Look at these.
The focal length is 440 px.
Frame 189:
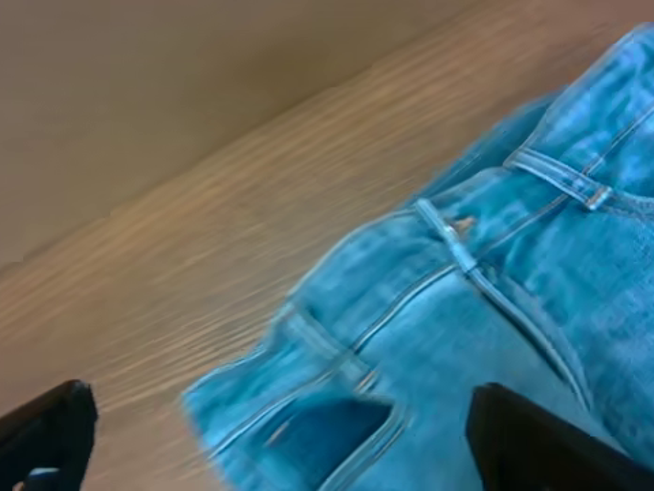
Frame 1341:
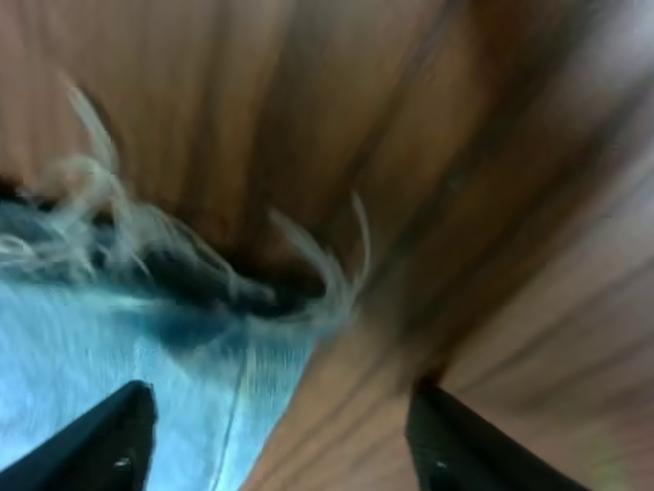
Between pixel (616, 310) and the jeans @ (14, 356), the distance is 13.7cm.
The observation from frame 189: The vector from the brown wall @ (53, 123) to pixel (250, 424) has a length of 22.8cm.
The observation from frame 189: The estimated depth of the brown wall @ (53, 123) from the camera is 27.3cm.
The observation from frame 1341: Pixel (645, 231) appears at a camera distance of 6.0cm.
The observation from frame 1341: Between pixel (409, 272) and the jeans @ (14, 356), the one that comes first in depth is pixel (409, 272).
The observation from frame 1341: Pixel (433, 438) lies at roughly 8.3cm from the camera.
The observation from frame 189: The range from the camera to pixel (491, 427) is 9.0cm.
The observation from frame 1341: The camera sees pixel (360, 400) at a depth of 10.8cm.
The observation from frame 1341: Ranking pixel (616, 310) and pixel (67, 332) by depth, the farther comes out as pixel (67, 332).
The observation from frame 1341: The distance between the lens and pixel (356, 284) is 7.6cm.
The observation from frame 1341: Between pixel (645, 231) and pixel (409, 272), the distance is 3.0cm.
